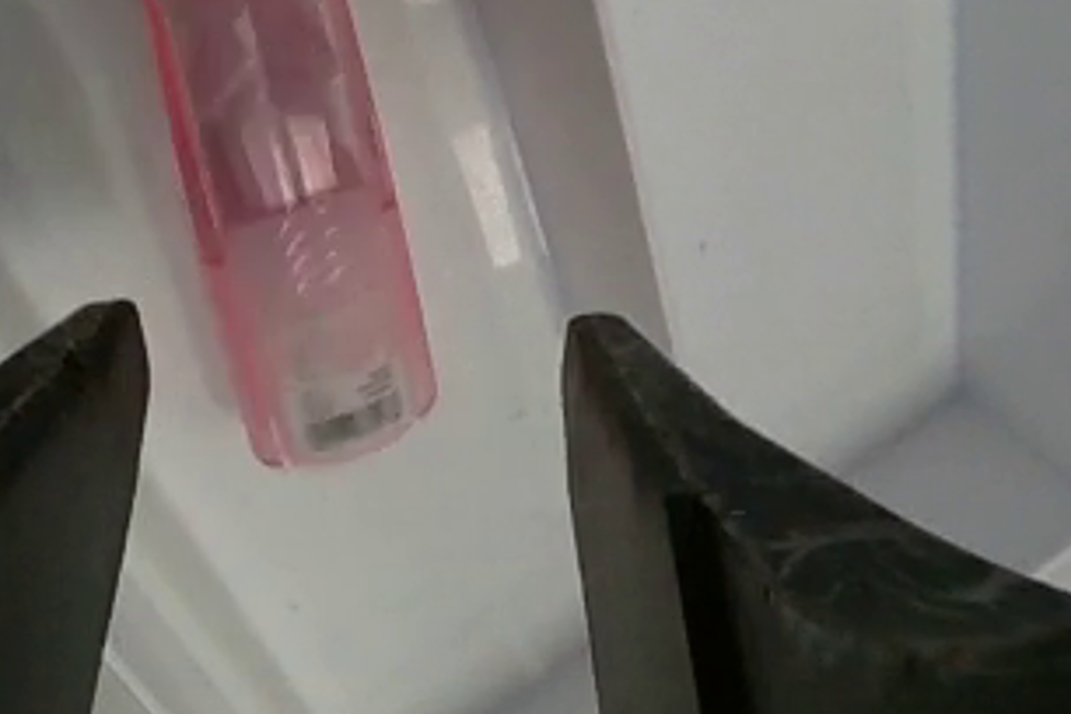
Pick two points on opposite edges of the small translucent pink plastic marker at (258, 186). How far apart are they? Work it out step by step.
Real size ≈ 2.3 cm
Opposite edges: (189, 203), (383, 156)
Apparent size = √((383 - 189)² + (203 - 156)²) = 200 px
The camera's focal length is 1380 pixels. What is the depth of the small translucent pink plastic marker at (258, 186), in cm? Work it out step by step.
Depth = focal length · real size / apparent size = 1380 · 2.3 / 200 = 15.9 cm
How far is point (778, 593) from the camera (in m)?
0.073
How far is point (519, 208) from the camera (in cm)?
19.8
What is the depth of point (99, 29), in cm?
15.3
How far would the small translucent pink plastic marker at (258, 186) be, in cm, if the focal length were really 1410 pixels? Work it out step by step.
Depth = focal length · real size / apparent size = 1410 · 2.3 / 200 = 16.2 cm
